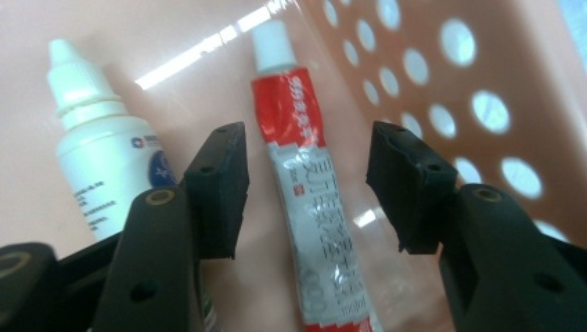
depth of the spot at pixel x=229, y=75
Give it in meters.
0.119 meters.
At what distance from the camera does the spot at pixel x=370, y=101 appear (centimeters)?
10.6 centimeters.
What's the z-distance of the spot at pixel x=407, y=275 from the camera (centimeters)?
13.0 centimeters.
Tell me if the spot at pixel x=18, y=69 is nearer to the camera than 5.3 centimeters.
No.
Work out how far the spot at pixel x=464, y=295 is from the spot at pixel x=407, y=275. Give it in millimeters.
75 millimeters.
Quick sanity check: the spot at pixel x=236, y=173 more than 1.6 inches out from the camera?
Yes.
